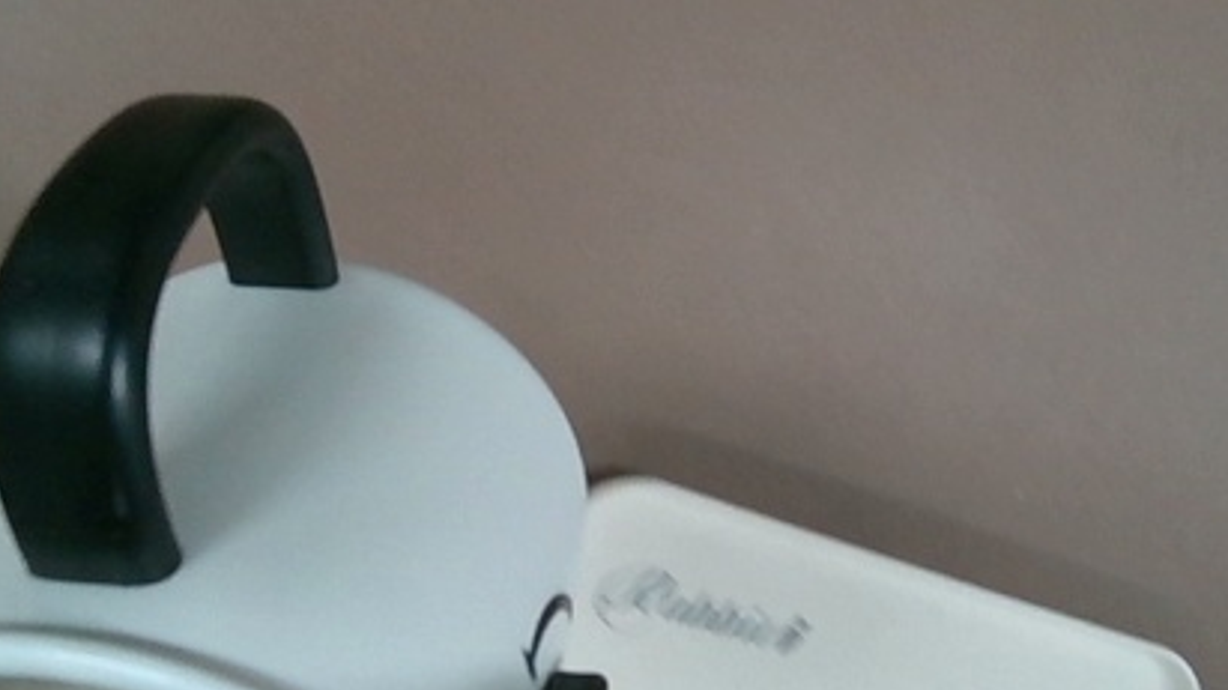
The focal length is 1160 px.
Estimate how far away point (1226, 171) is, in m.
0.479
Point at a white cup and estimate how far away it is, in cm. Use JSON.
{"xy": [366, 458], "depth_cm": 14.6}
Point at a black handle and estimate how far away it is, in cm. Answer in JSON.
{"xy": [94, 249], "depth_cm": 11.2}
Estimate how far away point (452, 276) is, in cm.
42.0
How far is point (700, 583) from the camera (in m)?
0.454
